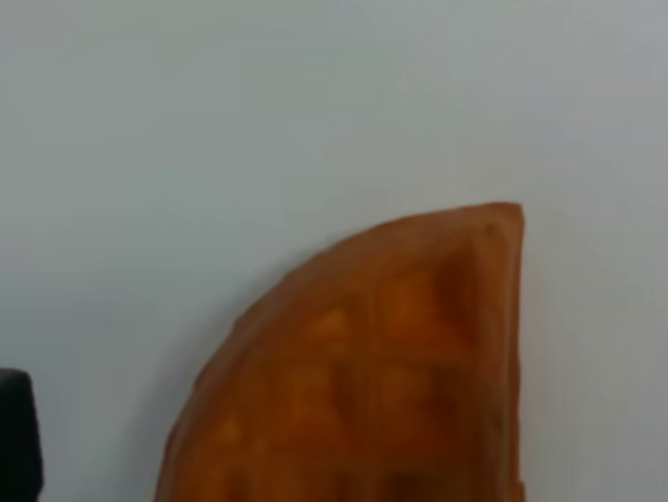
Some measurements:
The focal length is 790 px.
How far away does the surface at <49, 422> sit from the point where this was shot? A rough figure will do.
~190 mm
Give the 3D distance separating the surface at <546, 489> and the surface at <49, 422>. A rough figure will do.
~118 mm
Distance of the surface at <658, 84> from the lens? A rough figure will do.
~181 mm
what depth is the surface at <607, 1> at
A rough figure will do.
~180 mm
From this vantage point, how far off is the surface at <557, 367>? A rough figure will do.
~189 mm
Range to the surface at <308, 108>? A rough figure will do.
~188 mm
